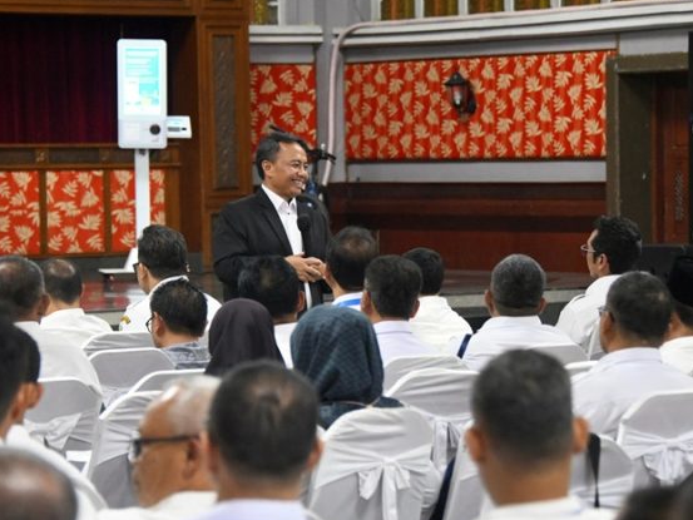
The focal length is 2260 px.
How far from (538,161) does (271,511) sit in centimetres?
1607

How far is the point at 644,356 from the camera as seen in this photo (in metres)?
6.03

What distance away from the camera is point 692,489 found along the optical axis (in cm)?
236

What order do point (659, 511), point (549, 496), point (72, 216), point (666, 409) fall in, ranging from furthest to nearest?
1. point (72, 216)
2. point (666, 409)
3. point (549, 496)
4. point (659, 511)

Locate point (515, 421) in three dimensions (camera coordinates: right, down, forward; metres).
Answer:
(0.26, 0.25, 3.49)

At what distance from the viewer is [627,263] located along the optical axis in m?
9.89

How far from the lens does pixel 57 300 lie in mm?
8595

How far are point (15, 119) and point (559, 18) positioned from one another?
451 centimetres

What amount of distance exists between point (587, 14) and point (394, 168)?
2881 mm

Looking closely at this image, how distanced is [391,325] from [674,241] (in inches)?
467

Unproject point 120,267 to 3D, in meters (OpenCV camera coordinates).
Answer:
(-1.85, 0.06, 18.58)

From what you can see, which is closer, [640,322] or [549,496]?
[549,496]

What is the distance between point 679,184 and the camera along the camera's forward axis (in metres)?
18.6

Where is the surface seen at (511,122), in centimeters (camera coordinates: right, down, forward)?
(140, -117, 1921)

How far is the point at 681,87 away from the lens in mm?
18363

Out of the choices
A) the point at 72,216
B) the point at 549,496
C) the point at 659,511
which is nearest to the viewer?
the point at 659,511

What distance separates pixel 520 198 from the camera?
63.1ft

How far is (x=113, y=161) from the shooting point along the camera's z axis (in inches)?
732

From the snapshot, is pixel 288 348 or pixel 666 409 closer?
pixel 666 409

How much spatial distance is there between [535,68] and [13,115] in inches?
172

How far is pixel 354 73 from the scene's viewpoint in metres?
20.5

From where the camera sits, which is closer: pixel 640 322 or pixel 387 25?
pixel 640 322

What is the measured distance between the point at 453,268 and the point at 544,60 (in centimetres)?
214
